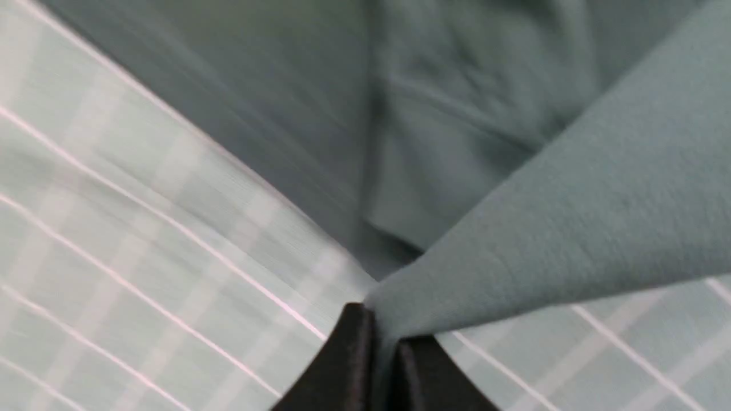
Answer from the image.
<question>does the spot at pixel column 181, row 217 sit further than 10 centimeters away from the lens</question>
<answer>Yes.</answer>
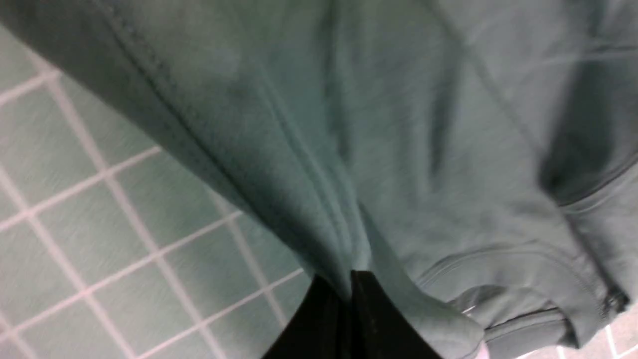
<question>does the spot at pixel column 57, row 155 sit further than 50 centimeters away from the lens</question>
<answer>No.</answer>
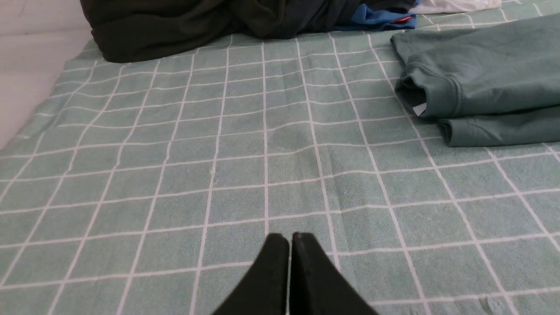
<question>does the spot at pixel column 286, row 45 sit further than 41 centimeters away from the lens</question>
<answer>Yes.</answer>
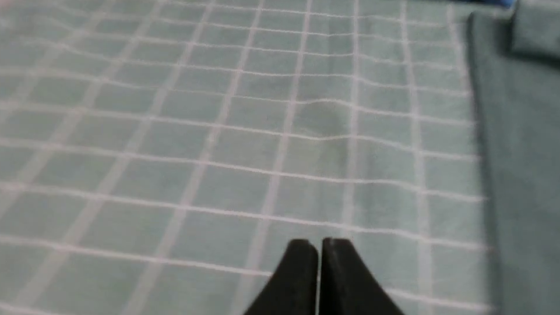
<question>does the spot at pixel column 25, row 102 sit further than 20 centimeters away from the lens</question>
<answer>Yes.</answer>
